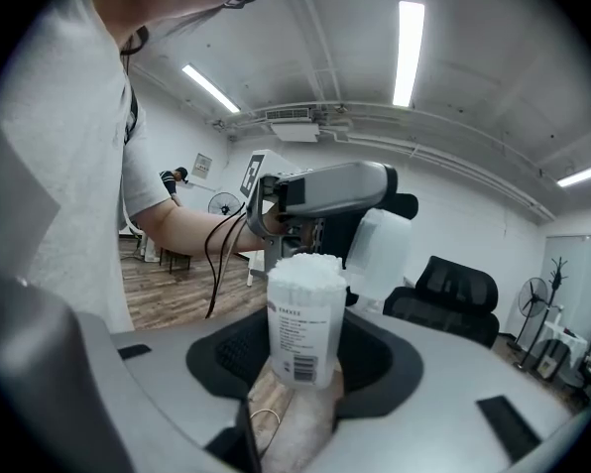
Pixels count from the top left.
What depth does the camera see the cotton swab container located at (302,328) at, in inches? 3.1 in.
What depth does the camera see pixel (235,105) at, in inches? 79.8 in.
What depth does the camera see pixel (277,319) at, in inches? 3.3 in.
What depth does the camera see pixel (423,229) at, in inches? 79.1 in.
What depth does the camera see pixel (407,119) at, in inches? 69.5 in.
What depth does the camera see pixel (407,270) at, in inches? 83.1 in.
